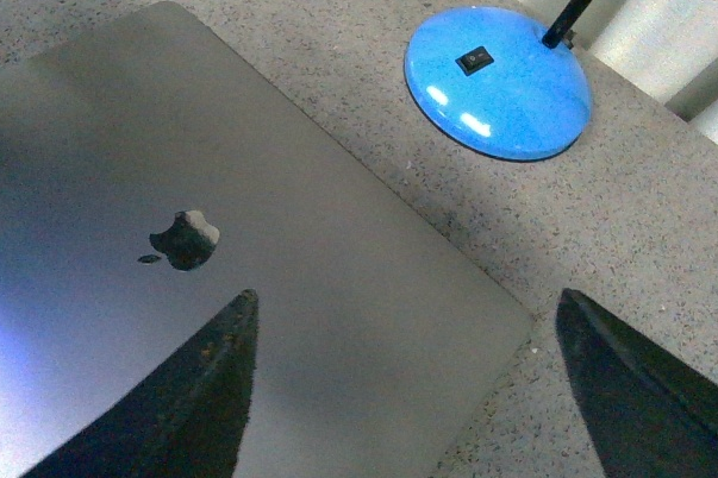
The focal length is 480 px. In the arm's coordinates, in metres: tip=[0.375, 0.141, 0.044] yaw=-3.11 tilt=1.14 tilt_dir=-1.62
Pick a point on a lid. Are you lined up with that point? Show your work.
Lid: pixel (161, 239)
Where the gripper would land if lowered straight down: (326, 418)
Error right in the picture ≈ -0.087 m
Error up in the picture ≈ 0.076 m
Picture right, in the arm's axes = (cos(yaw), sin(yaw)) = (cos(-3.11), sin(-3.11)) = (-1.000, -0.032)
Picture up, in the arm's axes = (-sin(yaw), cos(yaw)) = (0.032, -1.000)
Move = error right · picture right + error up · picture up = -0.087 · (-1.000, -0.032) + 0.076 · (0.032, -1.000) = (0.089, -0.073) m
Goal = tip + move = (0.375, 0.141) + (0.089, -0.073) = (0.464, 0.068) m
Distance to move = √(0.089² + (-0.073)²) = 0.115 m
Lined up (within 0.02 m)? 0.115 ≥ 0.02, so no
